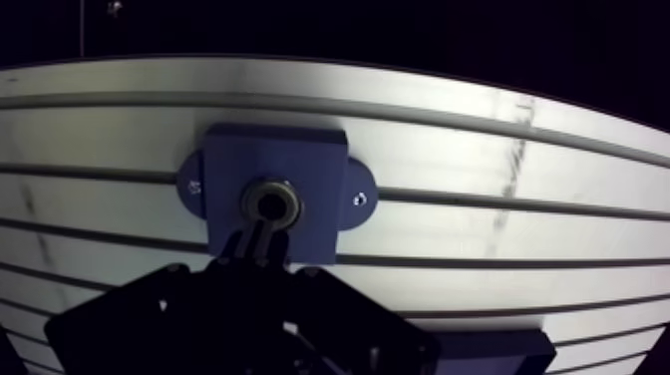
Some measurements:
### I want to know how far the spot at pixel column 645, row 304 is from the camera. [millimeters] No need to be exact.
301 mm.

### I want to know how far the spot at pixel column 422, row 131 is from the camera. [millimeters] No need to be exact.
213 mm.

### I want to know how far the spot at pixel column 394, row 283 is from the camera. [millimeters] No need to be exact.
263 mm.

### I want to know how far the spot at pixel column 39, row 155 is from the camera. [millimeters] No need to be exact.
210 mm.

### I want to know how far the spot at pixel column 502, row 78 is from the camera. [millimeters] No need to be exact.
205 mm.

